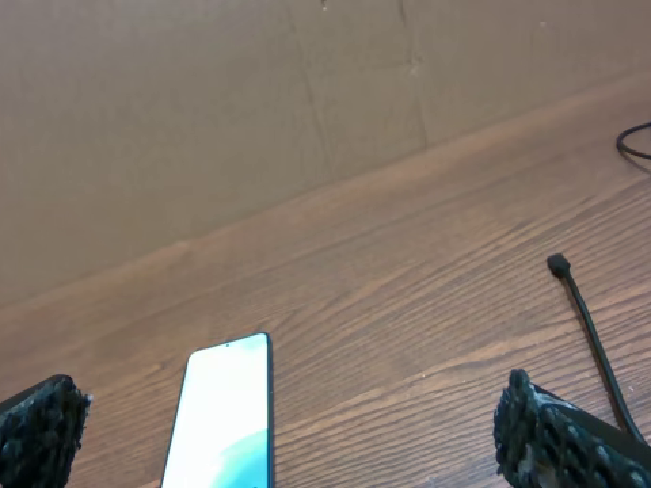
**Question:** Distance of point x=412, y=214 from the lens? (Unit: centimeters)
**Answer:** 50.6 cm.

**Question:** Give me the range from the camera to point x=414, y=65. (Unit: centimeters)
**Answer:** 61.0 cm.

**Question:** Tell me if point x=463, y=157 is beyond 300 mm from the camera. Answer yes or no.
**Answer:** Yes.

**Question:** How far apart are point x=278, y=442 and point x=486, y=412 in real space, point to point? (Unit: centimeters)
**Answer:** 13.4 cm.

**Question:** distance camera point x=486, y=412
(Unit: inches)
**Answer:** 10.8 in.

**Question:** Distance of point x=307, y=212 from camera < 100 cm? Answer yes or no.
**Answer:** Yes.

